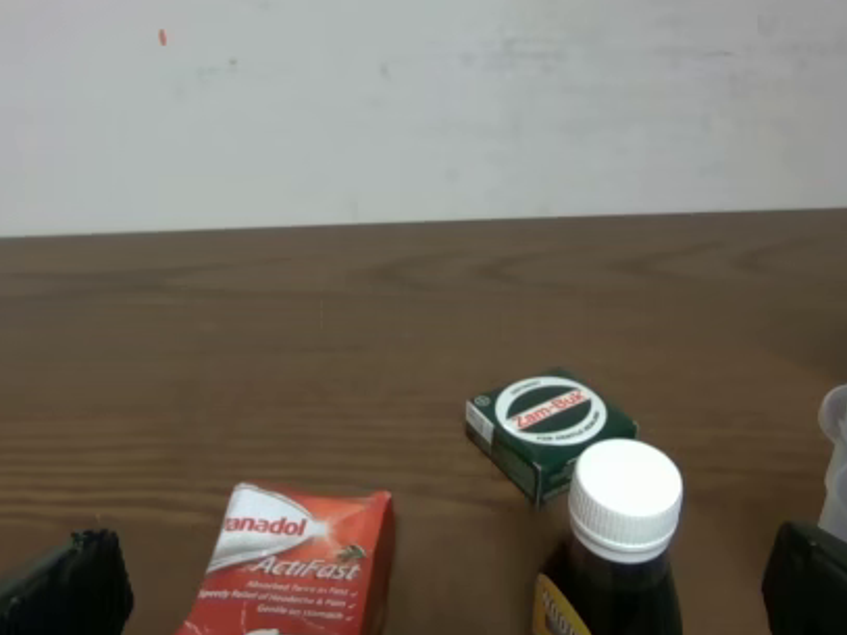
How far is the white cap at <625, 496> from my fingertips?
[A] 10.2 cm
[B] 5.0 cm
A
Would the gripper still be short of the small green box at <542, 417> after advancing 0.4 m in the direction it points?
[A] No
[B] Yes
A
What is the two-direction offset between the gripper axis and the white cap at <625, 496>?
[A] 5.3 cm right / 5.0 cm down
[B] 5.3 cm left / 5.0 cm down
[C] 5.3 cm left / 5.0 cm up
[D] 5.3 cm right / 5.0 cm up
A
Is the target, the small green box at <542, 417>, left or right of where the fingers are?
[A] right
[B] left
A
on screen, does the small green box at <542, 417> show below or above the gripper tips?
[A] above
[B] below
A
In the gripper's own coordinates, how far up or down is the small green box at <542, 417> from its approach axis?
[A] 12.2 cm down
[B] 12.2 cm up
A
